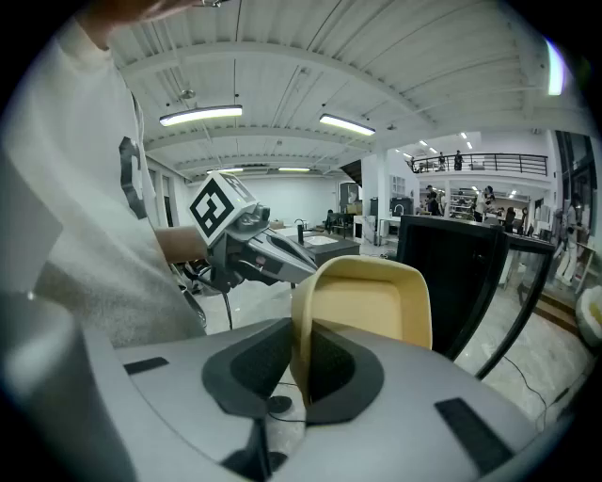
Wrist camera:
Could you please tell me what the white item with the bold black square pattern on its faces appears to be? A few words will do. A cube with fiducial markers
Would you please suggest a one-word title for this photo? Workshop
Figure out whether the container located at (x=372, y=302) or pixel (x=347, y=210) is nearer the camera. the container located at (x=372, y=302)
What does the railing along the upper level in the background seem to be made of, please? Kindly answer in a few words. Dark metal, it seems
